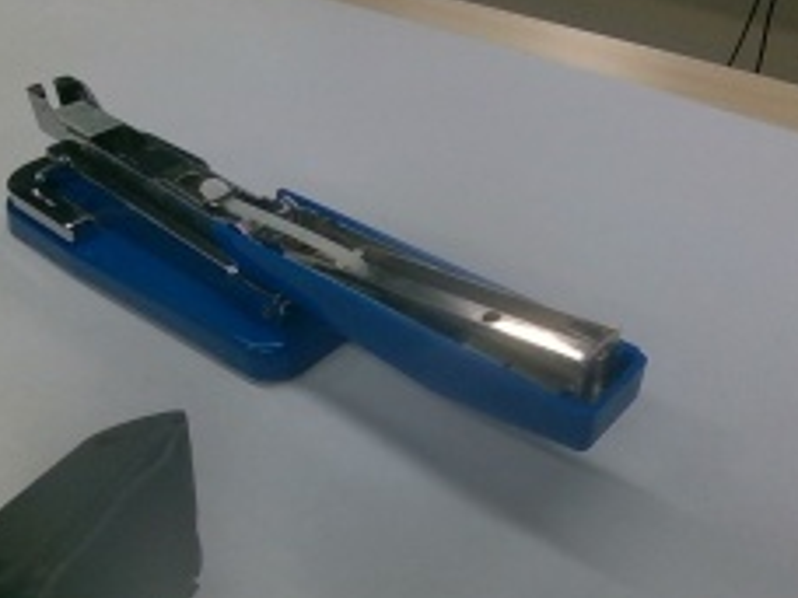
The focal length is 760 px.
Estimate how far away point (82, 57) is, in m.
0.358
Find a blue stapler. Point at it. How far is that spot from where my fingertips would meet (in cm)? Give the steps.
Where the fingertips would meet: pixel (503, 441), depth ≈ 11.2 cm
Blue stapler: pixel (260, 274), depth ≈ 19.6 cm
Ahead = object depth - fingertip depth = 19.6 - 11.2 = 8.4 cm
Right of the fingertips ≈ -5.6 cm
Down from the fingertips ≈ -3.8 cm
Distance = √(ahead² + right² + down²) = √(8.4² + (-5.6)² + (-3.8)²) = 10.8 cm
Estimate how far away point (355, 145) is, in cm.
29.5
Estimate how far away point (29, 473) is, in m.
0.180
